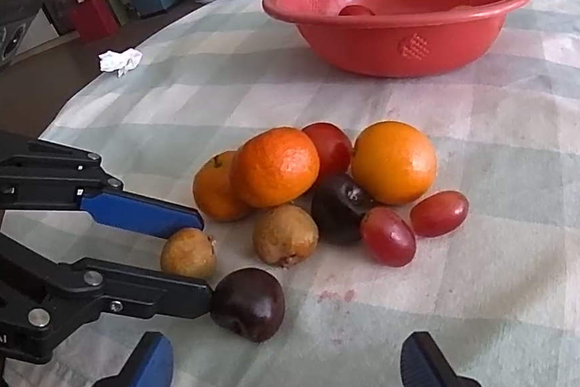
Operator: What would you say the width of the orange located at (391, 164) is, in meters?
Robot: 0.039 meters.
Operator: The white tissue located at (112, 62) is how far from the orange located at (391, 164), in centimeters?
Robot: 35.6 centimeters.
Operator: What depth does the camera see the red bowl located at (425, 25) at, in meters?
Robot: 0.188 meters.
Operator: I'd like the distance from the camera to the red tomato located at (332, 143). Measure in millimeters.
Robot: 192 millimeters.
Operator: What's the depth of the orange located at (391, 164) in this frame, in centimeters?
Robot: 17.2 centimeters.
